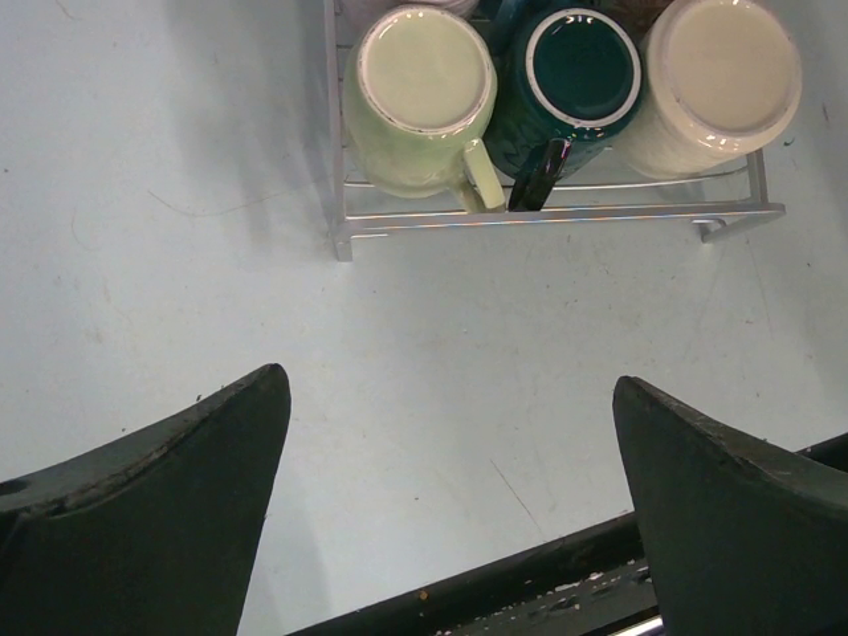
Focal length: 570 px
<question>Where should a robot be, right or left of the dark teal mug at x=569, y=86, to push it away from the side edge of the picture it's nearest?</question>
<answer>Right</answer>
<question>Which edge should a side-to-side scan start from, left or right, if the dark teal mug at x=569, y=86 is meant to come after the glossy pale green mug at x=420, y=76?</question>
<answer>Left</answer>
